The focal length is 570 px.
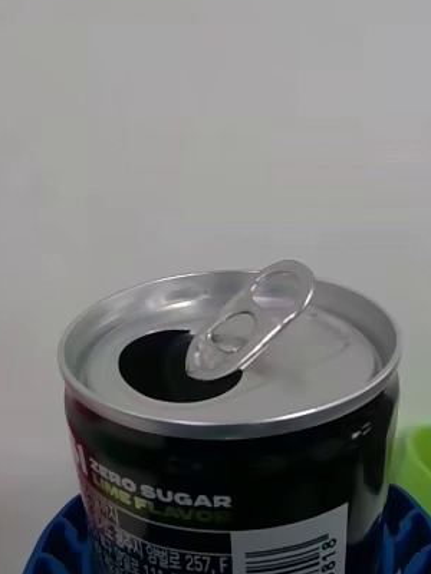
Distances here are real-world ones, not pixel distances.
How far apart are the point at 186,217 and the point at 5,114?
0.118m

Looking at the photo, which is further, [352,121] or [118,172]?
[352,121]

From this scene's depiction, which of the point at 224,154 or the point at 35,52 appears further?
the point at 224,154

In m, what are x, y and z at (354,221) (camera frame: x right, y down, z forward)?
(0.103, -0.048, 0.415)

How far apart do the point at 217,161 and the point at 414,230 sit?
0.587ft

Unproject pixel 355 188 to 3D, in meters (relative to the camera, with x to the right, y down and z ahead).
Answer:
(0.102, -0.072, 0.408)

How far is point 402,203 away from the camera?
42.8cm

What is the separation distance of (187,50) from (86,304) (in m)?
0.163

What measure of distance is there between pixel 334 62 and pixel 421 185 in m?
0.122

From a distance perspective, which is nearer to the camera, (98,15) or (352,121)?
(98,15)

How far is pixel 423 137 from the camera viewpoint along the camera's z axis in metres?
0.420

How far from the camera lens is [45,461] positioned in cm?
37.0

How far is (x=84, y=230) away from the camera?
1.112 feet

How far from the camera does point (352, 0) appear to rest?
370 millimetres

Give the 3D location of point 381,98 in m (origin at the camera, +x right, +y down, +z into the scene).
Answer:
(0.118, -0.134, 0.397)

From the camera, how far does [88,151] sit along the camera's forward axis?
1.074ft

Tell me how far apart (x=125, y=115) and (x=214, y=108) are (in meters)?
0.056

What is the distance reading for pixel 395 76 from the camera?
15.61 inches

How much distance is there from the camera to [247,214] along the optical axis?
37.9 cm

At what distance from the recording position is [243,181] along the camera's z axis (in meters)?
0.372

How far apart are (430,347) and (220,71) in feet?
0.975
